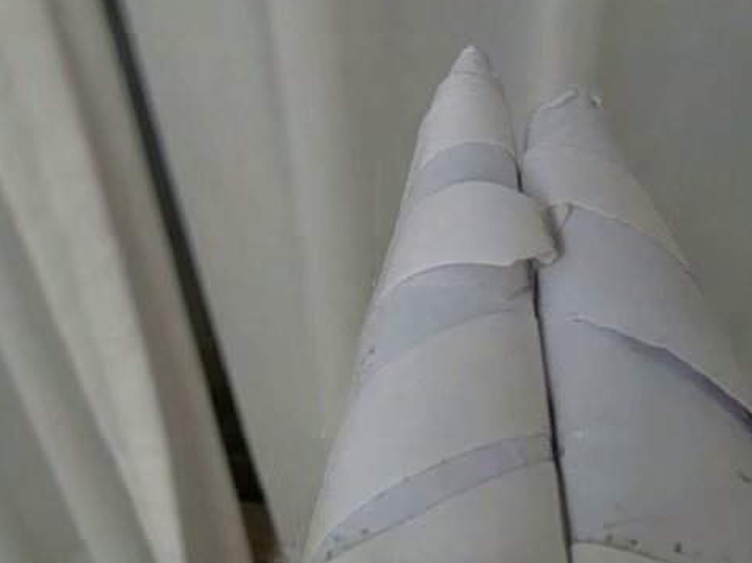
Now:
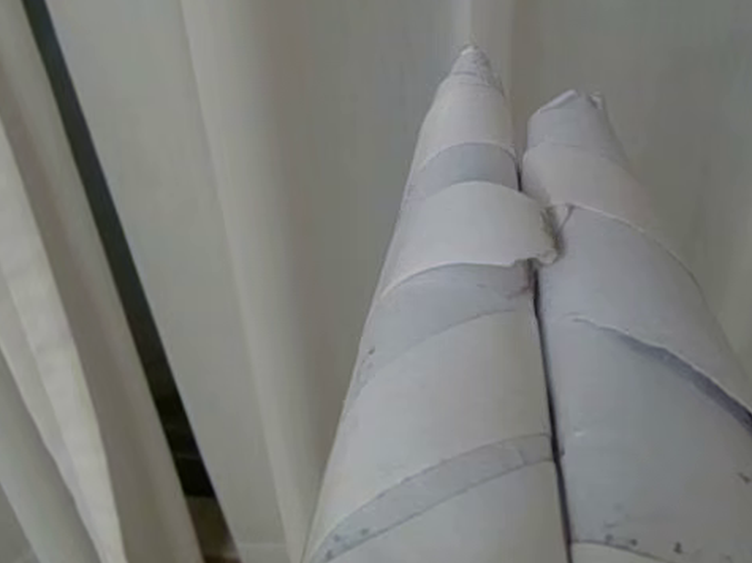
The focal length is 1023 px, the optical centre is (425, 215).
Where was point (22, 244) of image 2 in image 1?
[98, 249]
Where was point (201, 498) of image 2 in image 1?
[252, 503]
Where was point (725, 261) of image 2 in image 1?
out of view
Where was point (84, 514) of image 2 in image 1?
[144, 520]
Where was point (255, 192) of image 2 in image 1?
[333, 198]
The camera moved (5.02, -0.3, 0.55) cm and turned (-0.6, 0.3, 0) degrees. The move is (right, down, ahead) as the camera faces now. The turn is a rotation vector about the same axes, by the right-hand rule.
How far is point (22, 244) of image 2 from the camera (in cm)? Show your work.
Same point in image 1: (98, 249)
Lens distortion: small
With the camera's turn undone = (98, 249) rotated by (0.6, -0.3, 0) degrees = (92, 238)
Disparity in x = 92 − 22 = 70 px
Pixels from centre = 92 − 425 = -333 px
Depth = (focal length × move right − pixels from centre × move ahead) / disparity = (1023 × 5.02 − (-333) × 0.55) / 70 = (5135.46 − (-183.15)) / 70 = 5318.61 / 70 = 76.0 cm
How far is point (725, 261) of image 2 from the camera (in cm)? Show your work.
Same point in image 1: out of view, so can't triangulate
Estimated depth ≈ 79.4 cm
